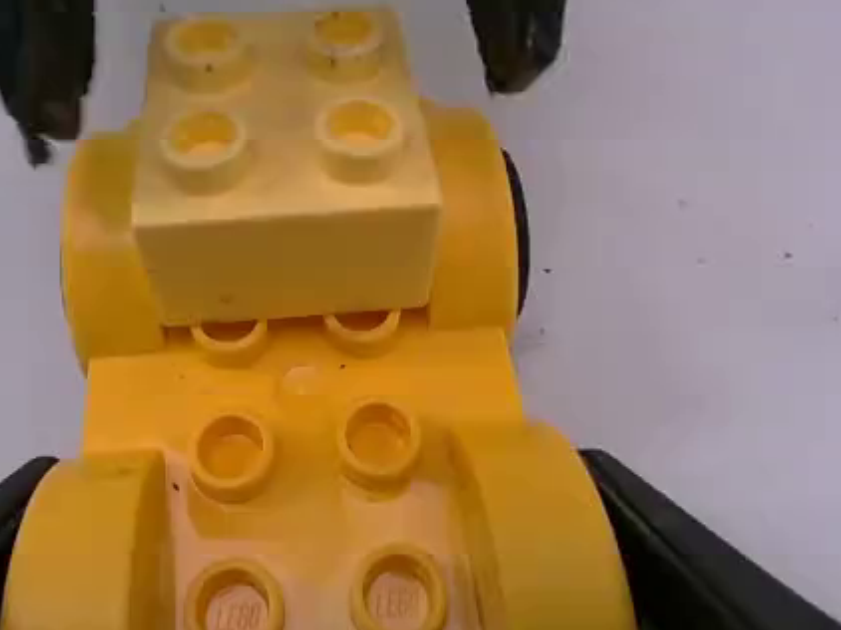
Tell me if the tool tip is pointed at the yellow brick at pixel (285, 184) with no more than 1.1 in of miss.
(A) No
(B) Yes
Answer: A
